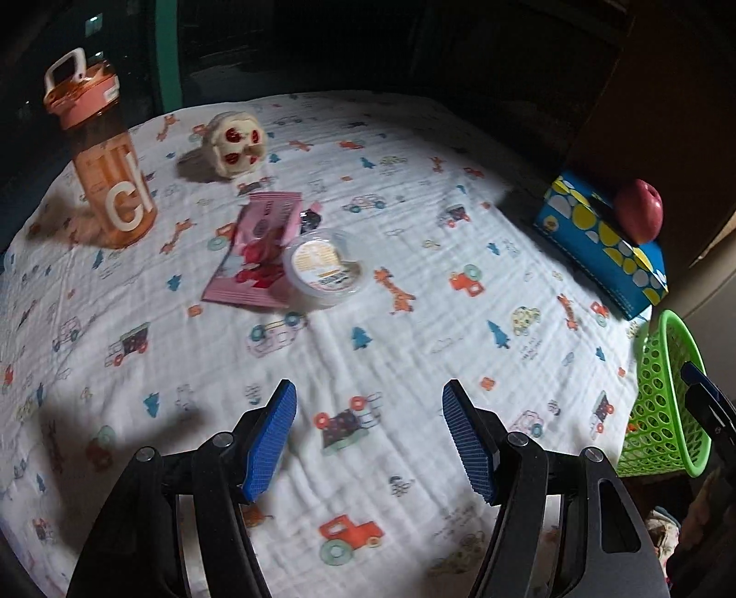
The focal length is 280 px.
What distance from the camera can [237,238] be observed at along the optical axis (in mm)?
246

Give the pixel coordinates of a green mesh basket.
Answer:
[663,400]

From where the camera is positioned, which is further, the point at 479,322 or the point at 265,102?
the point at 265,102

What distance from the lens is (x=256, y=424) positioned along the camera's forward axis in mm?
85

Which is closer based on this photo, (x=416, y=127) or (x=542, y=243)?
(x=542, y=243)

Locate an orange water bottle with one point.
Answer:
(108,175)

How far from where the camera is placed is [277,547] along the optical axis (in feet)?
0.428

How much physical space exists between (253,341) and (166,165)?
1.161ft

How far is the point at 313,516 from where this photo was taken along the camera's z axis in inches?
5.78

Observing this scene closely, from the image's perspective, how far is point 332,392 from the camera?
0.640 ft

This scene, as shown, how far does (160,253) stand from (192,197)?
0.095 m

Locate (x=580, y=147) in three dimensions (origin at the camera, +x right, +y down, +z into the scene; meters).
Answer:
(0.373, -0.289, 0.325)

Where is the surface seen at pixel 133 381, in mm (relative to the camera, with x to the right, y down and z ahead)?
(-189, 55, 166)

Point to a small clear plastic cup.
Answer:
(324, 267)

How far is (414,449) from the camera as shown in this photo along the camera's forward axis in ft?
0.595

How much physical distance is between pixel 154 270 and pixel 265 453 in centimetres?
24.4

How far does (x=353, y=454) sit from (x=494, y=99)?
763 millimetres

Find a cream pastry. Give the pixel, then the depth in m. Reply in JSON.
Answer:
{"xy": [237, 143], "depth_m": 0.258}

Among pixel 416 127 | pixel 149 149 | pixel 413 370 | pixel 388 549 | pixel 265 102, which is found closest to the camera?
pixel 388 549

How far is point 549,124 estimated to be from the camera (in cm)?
42.0

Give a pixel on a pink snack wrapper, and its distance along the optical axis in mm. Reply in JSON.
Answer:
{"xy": [255, 253], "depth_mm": 236}

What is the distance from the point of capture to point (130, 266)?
218 millimetres
